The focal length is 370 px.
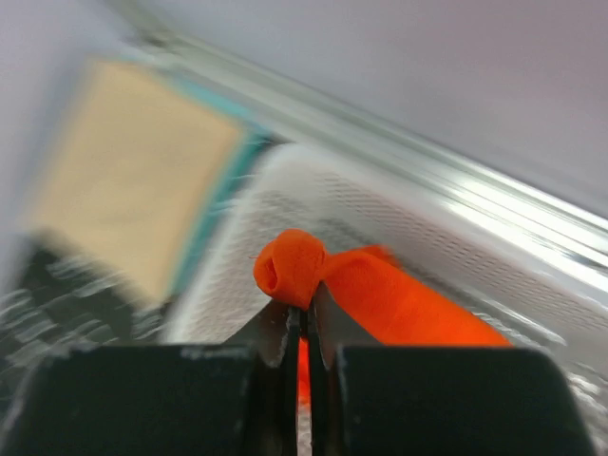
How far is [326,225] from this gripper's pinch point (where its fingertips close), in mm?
238

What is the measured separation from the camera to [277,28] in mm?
398

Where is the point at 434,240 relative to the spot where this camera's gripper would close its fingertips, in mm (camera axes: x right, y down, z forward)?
(120, -11, 198)

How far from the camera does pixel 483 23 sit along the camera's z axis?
31.0 cm

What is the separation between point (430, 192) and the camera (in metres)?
0.368

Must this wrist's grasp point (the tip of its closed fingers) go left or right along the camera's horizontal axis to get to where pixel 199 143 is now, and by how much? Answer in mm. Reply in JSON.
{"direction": "left", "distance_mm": 108}

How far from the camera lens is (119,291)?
0.444 metres

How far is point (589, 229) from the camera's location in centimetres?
33.6

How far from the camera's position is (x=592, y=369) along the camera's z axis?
13.23 inches

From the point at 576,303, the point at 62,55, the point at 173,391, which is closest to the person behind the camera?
the point at 173,391

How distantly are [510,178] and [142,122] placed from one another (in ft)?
1.227

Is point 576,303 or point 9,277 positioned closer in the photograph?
point 576,303

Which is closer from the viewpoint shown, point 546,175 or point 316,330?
point 316,330

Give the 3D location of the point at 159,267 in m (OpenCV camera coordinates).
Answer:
(-0.161, 0.038, 0.402)

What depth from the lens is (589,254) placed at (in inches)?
13.28

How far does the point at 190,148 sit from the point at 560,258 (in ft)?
1.217

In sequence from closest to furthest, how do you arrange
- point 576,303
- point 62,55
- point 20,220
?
point 576,303, point 20,220, point 62,55

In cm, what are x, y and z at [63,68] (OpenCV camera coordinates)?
(-31.2, -20.8, 46.8)

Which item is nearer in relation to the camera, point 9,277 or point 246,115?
point 246,115

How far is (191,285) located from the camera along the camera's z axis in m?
0.424

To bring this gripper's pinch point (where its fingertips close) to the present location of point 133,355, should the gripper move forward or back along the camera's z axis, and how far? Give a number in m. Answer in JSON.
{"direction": "back", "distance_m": 0.115}

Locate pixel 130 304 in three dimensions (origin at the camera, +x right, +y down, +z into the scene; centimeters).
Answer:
(-21.1, 8.6, 44.1)

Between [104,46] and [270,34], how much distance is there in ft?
0.767

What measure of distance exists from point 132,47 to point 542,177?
0.494 metres

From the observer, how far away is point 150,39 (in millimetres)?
472

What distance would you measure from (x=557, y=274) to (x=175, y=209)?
1.237ft

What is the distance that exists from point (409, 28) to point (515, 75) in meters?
0.102
